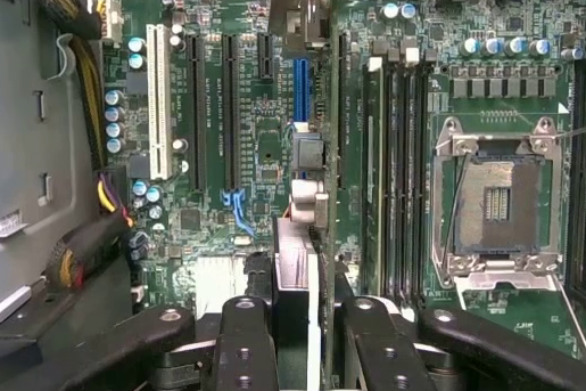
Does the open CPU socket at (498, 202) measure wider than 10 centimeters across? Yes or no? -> No.
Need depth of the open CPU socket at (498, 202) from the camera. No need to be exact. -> 26 centimeters.
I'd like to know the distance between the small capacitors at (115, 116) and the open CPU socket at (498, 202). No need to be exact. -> 23 centimeters.
